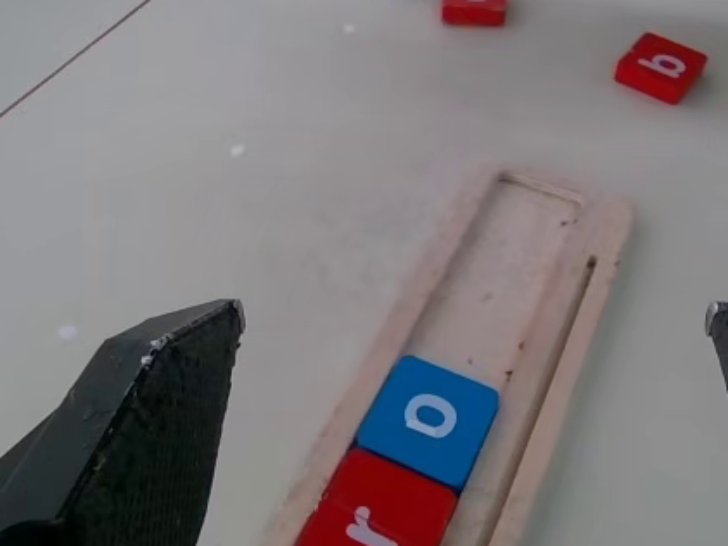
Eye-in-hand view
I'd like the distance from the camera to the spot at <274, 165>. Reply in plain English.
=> The camera sees the spot at <274, 165> at a depth of 25.9 centimetres.
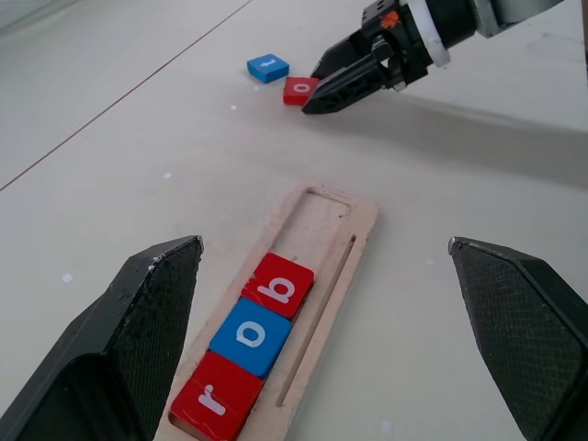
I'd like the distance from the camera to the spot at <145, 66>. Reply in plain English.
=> The camera sees the spot at <145, 66> at a depth of 35.0 centimetres.
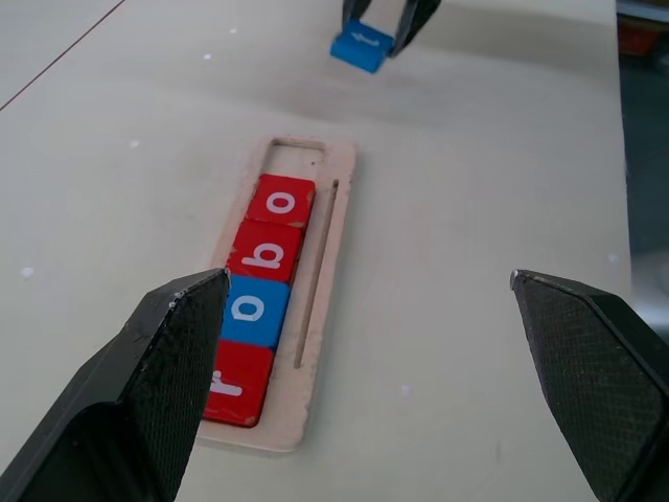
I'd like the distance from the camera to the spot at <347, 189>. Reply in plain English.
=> The camera sees the spot at <347, 189> at a depth of 22.6 centimetres.
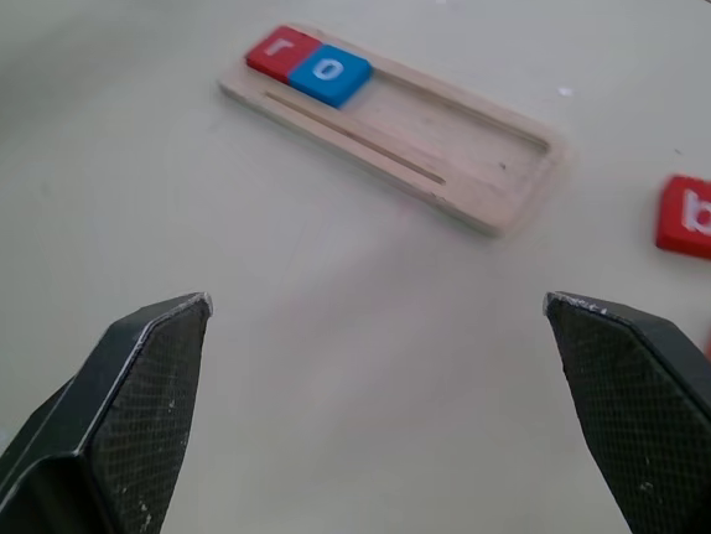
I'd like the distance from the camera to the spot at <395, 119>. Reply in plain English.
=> The camera sees the spot at <395, 119> at a depth of 23.2 centimetres.
